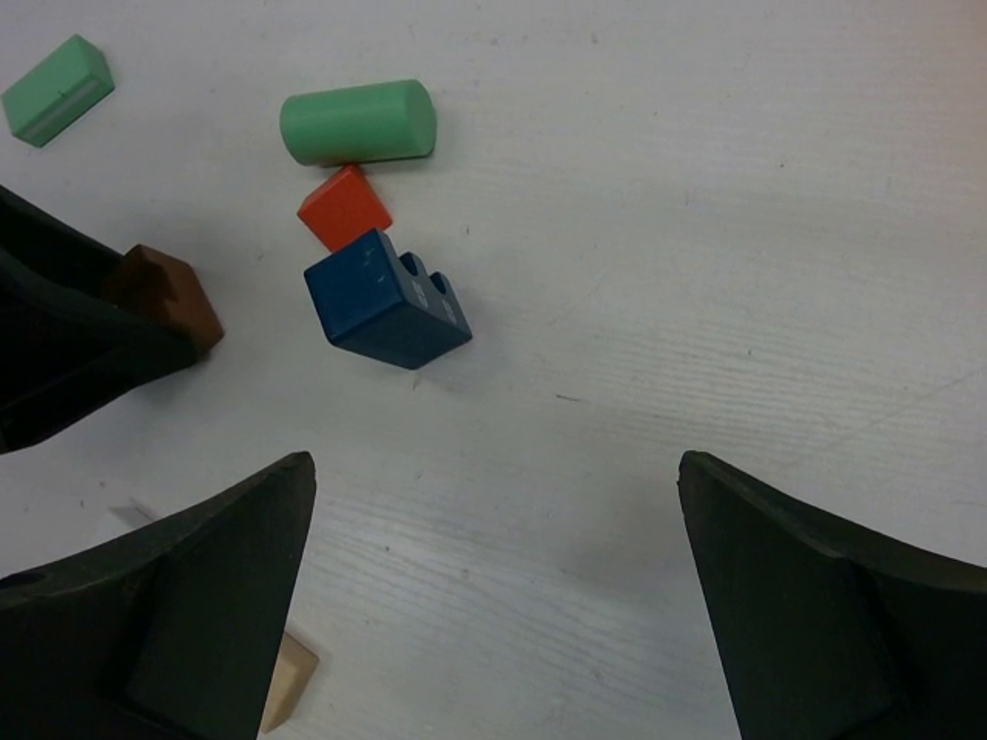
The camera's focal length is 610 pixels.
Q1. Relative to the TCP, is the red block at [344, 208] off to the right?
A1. No.

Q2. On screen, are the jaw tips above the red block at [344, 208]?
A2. No.

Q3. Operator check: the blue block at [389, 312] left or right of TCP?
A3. Left.

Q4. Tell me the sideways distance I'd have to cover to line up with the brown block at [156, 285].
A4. 0.151 m to the left.

